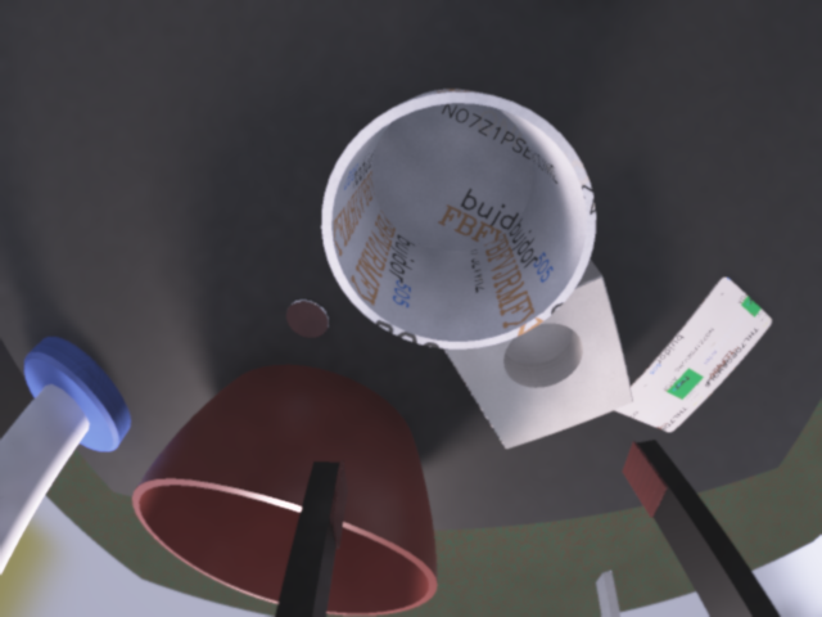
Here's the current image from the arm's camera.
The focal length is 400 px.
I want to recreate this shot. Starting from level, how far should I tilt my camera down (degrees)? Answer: 58°
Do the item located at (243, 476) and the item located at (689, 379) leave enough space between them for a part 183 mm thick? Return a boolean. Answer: false
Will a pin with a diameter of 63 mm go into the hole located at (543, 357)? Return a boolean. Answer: false
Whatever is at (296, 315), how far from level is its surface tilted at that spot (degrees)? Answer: 0°
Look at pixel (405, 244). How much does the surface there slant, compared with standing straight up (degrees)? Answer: 1°
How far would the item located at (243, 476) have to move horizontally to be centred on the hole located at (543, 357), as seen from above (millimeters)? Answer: 133 mm
